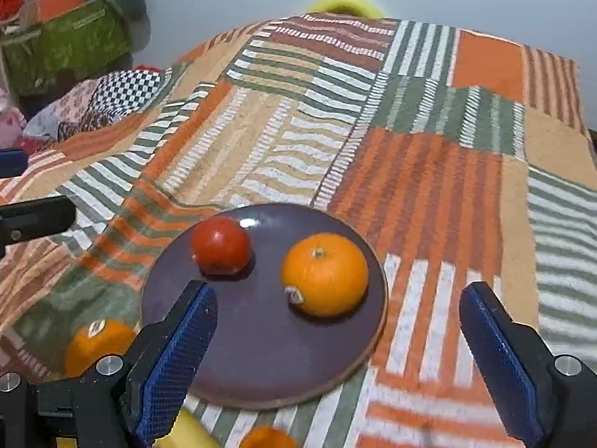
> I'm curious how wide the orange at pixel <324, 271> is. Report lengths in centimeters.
6.1cm
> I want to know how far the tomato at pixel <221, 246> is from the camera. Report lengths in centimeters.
29.0cm
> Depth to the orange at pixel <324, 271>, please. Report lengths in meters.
0.261m
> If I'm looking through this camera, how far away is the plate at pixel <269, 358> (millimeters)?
251mm
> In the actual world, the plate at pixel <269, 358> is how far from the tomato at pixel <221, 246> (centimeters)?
9.5cm
